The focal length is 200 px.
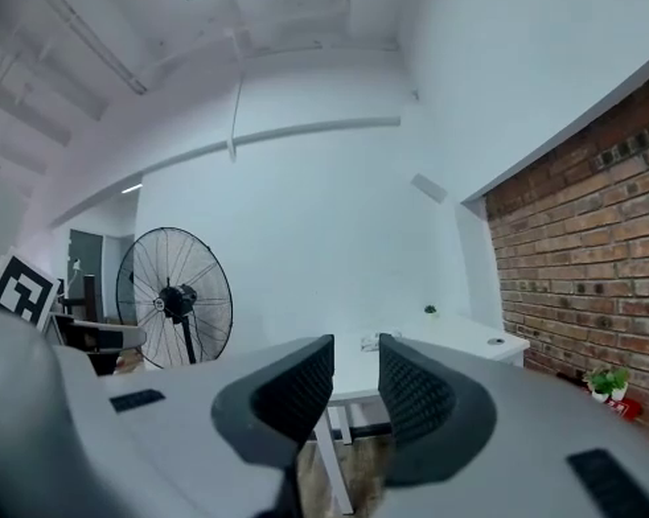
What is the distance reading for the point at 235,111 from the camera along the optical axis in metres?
1.252

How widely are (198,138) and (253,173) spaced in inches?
23.80

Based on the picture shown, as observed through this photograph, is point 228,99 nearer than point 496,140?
No

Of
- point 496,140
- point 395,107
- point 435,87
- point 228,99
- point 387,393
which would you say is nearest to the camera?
point 387,393

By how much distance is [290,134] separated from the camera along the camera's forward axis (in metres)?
1.237

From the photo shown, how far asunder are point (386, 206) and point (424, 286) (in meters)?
0.525

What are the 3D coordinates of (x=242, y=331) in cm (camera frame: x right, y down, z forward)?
(-50.4, 44.0, 119.1)

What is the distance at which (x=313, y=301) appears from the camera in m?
1.146

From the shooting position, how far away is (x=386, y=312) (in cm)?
108.2

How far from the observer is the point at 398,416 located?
84mm

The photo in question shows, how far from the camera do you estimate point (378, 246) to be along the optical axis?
111.7 cm

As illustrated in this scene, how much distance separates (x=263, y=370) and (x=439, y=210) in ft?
4.198

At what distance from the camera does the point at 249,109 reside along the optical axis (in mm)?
1240

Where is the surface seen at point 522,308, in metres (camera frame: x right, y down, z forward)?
(0.918, 0.268, 0.663)

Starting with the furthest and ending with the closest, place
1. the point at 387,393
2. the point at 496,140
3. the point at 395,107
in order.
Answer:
the point at 395,107, the point at 496,140, the point at 387,393

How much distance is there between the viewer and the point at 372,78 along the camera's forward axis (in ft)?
3.711

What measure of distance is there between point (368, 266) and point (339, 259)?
17.1 centimetres

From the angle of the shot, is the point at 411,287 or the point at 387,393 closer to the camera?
the point at 387,393

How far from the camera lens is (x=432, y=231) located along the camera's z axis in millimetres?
1071

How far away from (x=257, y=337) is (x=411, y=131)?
5.195ft

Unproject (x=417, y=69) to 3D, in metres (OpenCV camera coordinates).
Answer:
(0.614, -1.367, 0.963)

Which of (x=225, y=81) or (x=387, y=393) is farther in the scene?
(x=225, y=81)

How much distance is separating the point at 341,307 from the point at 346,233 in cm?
42.5
